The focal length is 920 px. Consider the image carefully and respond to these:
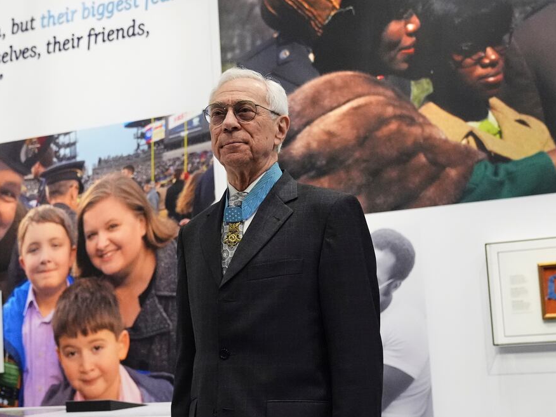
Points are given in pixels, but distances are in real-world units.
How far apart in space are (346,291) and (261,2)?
16.1ft

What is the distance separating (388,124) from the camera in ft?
20.4

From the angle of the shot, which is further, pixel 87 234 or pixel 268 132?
pixel 87 234

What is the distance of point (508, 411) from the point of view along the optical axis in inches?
226

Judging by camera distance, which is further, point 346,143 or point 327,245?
point 346,143

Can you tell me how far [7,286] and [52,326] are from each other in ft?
1.80

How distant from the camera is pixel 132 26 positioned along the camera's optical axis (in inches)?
280

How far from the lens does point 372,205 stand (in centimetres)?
620

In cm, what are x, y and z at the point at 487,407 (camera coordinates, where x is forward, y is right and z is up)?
(580, 131, -125)

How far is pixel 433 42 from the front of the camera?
6.21m

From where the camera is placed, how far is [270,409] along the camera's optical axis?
1982 mm

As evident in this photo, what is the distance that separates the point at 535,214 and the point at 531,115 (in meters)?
0.63

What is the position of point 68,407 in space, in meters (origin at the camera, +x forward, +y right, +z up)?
(4.41, -1.01, -0.96)

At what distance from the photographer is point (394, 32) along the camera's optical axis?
20.6 feet

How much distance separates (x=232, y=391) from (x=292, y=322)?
0.67 ft

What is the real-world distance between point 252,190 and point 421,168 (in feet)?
13.4

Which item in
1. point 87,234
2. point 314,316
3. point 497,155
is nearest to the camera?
point 314,316

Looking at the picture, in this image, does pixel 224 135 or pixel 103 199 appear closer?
pixel 224 135

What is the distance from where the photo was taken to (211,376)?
2098mm

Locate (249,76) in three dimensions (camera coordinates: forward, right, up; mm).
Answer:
(2150, -67, 305)

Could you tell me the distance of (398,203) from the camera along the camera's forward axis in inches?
242

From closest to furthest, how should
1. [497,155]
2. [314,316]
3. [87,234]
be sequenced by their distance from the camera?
1. [314,316]
2. [497,155]
3. [87,234]

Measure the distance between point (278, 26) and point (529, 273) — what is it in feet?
7.97
